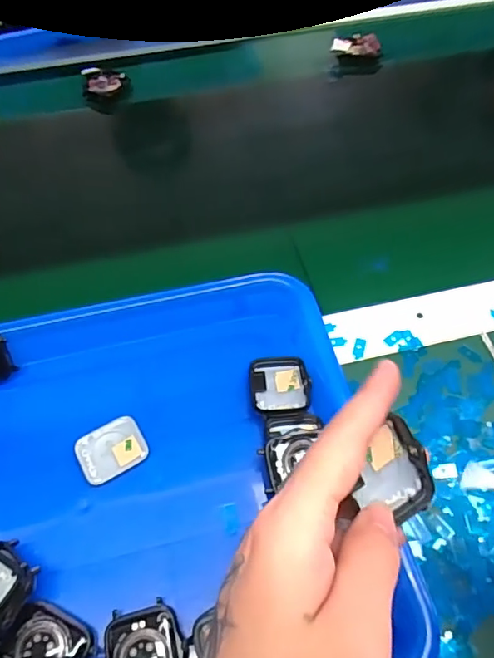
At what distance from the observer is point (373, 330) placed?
36.4cm

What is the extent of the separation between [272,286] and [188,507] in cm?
15.4

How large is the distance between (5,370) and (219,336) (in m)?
0.143

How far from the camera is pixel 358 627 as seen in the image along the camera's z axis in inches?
6.11

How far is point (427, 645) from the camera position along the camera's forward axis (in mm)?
242

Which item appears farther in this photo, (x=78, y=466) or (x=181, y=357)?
(x=181, y=357)

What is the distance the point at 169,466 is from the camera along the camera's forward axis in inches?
12.21

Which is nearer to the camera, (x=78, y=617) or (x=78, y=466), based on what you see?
(x=78, y=617)

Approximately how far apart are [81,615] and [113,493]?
6.3cm

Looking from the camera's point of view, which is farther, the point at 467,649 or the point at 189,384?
the point at 189,384

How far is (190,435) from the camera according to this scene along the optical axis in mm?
320

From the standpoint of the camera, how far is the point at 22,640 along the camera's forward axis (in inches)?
9.99

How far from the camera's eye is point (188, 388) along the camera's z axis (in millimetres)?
338

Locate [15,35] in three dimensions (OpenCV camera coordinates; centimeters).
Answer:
(-24.2, -30.7, 53.3)

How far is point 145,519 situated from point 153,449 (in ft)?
0.134

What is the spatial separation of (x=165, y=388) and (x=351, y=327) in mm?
138

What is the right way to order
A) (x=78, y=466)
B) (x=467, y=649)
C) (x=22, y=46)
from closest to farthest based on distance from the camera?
(x=467, y=649) → (x=78, y=466) → (x=22, y=46)

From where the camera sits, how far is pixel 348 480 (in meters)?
0.182

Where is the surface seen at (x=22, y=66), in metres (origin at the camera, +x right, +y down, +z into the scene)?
(-0.243, -0.284, 0.553)

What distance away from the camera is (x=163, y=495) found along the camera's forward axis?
0.301 meters

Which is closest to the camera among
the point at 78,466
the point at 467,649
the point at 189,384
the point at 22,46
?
the point at 467,649

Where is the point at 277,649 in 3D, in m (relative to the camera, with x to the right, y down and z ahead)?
(0.009, 0.093, 0.148)

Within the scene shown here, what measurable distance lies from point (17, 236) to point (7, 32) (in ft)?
6.840
